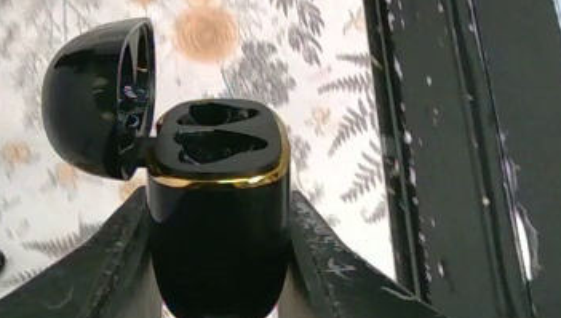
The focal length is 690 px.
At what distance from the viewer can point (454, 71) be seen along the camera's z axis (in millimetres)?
463

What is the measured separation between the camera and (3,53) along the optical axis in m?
0.429

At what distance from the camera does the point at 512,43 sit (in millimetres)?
472

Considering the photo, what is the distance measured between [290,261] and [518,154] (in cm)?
36.7

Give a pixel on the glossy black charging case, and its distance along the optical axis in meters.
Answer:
[218,232], 0.099 meters

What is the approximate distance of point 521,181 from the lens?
443mm

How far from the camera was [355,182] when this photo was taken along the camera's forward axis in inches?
17.06

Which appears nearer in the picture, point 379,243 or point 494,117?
point 379,243

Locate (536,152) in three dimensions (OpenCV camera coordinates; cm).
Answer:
(16.2, -0.5, 45.1)

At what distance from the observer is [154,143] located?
0.334ft

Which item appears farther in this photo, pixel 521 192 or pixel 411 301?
pixel 521 192

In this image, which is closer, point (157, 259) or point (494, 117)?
point (157, 259)

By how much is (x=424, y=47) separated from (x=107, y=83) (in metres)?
0.383

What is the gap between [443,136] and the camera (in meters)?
0.449

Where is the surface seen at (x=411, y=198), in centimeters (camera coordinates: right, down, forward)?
(8.0, 2.4, 43.5)

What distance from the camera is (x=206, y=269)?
0.334 ft

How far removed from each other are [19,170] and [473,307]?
0.929 ft

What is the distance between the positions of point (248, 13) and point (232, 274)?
0.374 m
